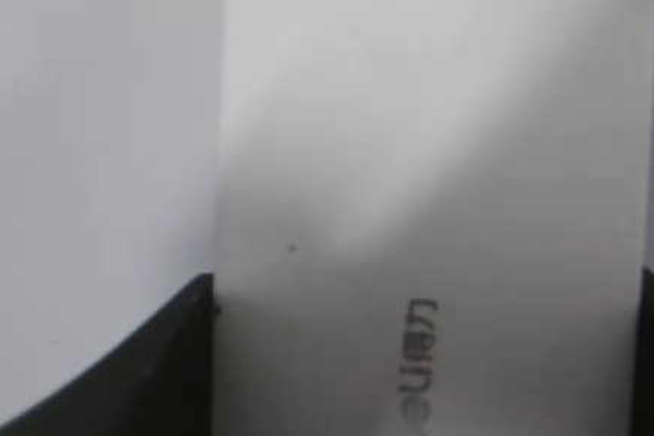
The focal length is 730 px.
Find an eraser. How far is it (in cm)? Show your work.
Position in the image: (428, 176)
Opposite edges: (217, 224), (642, 239)
Apparent span = √((642 - 217)² + (239 - 224)²) = 425 px
Real span ≈ 6.2 cm
Distance = focal length × real span / apparent span = 730 × 6.2 / 425 = 10.6 cm
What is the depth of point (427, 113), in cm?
10.6
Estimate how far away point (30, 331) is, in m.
0.148
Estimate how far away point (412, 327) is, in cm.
10.7
